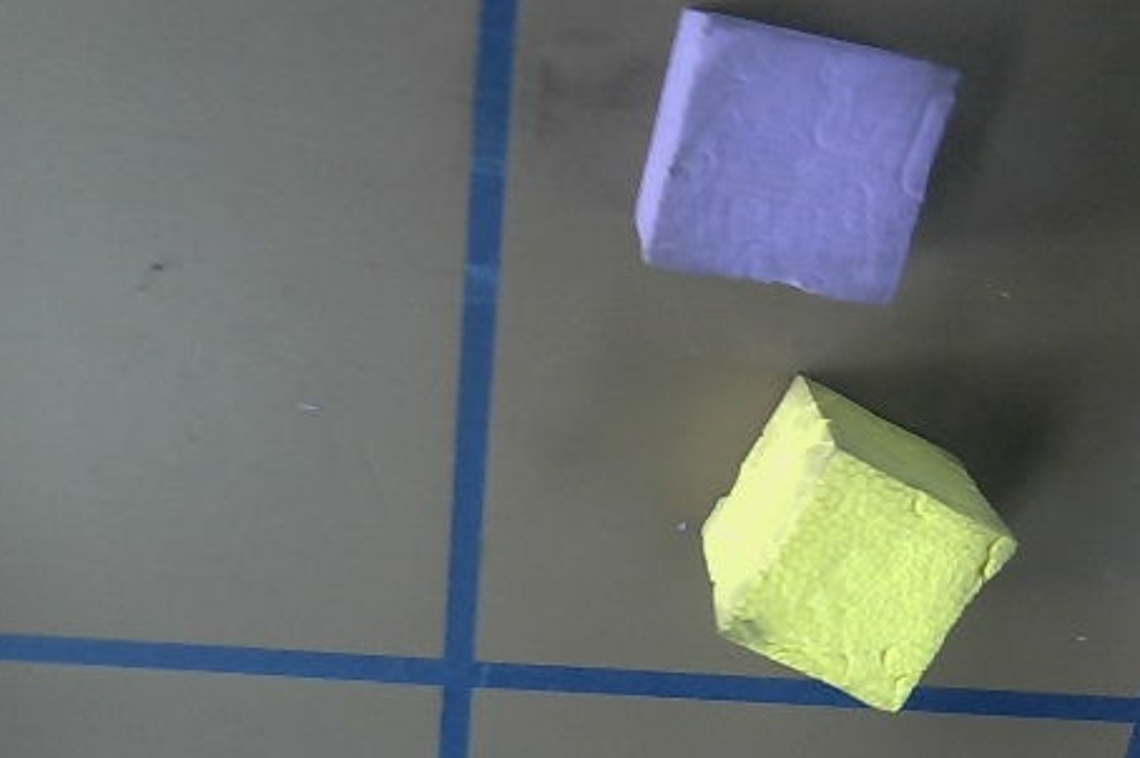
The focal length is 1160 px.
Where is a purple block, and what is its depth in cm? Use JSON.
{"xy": [794, 154], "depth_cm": 27.5}
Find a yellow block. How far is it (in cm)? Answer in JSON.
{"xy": [857, 545], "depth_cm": 30.5}
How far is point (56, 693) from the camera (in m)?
0.39
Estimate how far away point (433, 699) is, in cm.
39.8
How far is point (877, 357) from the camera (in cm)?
35.8
